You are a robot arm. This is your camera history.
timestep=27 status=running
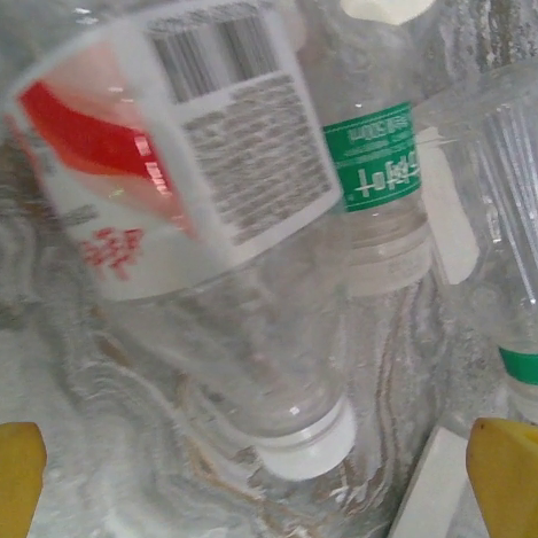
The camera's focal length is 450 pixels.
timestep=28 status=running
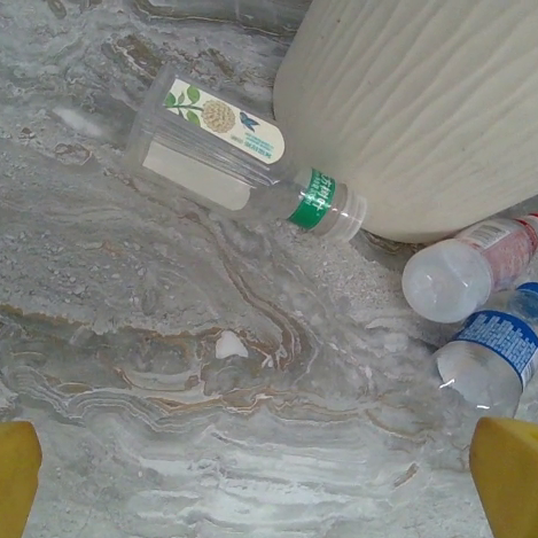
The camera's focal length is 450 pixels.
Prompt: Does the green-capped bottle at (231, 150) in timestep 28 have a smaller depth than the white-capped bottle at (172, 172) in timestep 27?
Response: No

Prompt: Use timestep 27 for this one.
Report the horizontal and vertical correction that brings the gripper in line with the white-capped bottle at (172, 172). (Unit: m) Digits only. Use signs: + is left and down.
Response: +0.015, -0.053

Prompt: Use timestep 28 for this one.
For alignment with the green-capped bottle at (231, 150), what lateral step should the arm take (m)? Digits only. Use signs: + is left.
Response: +0.013

